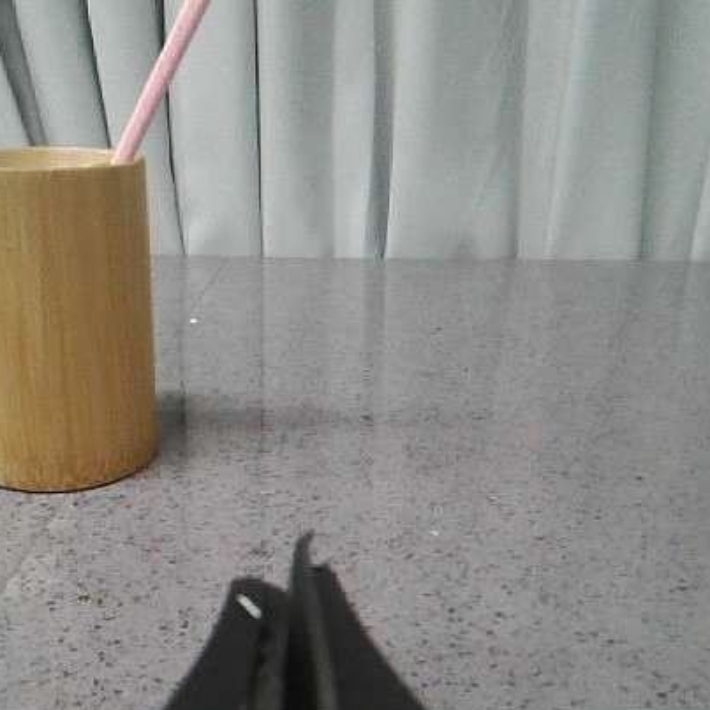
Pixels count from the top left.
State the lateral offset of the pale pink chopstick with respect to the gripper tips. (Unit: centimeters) left: 4.7 centimeters
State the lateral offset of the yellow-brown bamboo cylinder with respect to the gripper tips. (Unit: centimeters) left: 8.9 centimeters
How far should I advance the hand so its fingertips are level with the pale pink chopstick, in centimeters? 25.2 centimeters
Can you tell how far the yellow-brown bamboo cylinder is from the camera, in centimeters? 33.1 centimeters
